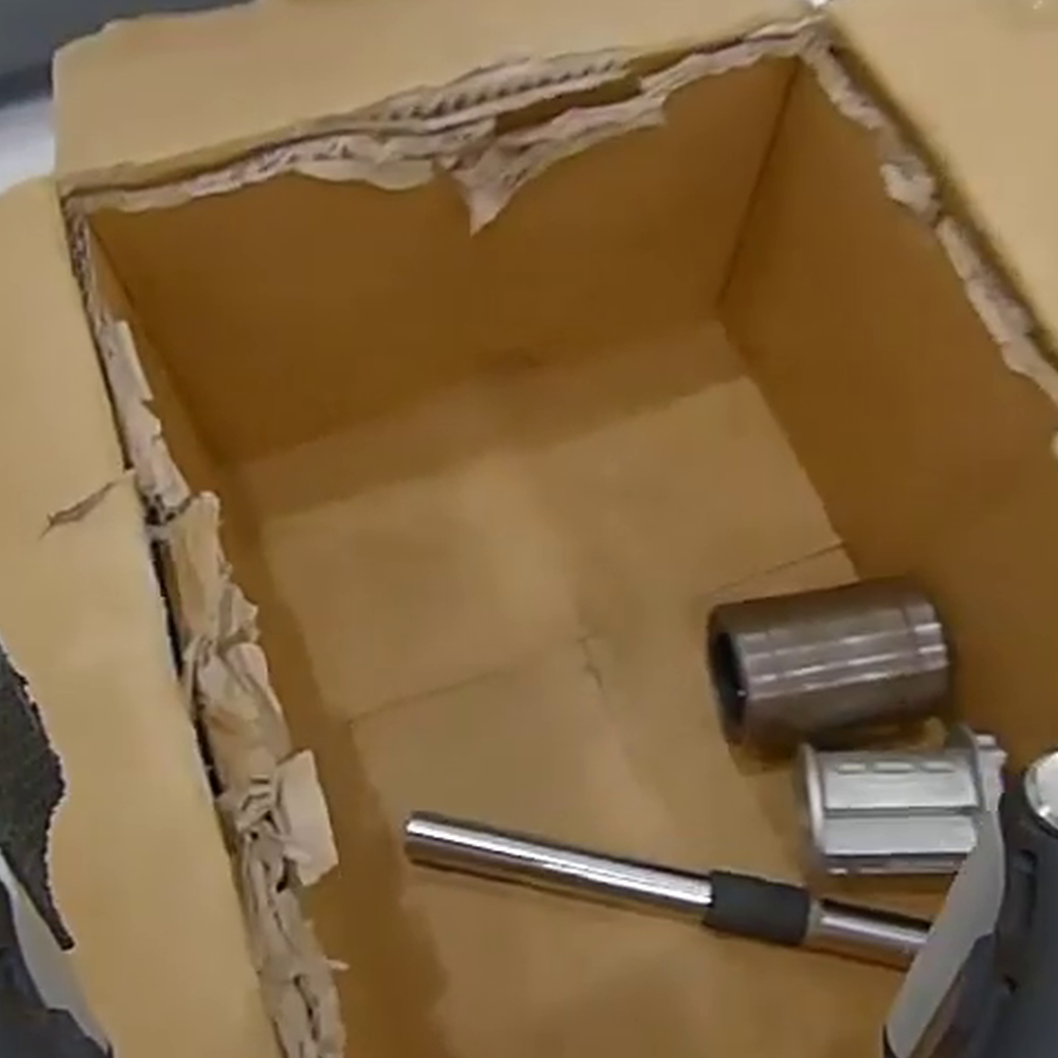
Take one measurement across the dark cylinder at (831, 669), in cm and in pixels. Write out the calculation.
True size ≈ 5.0 cm
Endpoints: (819, 590), (843, 739)
Size in the image = sqrt((843 - 819)^2 + (739 - 590)^2) = 151 px
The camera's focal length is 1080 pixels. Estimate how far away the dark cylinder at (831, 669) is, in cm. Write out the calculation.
Distance from the camera = focal length * true size / size in the image = 1080 * 5.0 / 151 = 35.8 cm
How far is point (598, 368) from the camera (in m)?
0.443
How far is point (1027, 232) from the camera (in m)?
0.290
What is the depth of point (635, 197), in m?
0.365
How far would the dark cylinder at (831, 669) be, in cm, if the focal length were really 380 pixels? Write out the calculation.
Distance from the camera = focal length * true size / size in the image = 380 * 5.0 / 151 = 12.6 cm
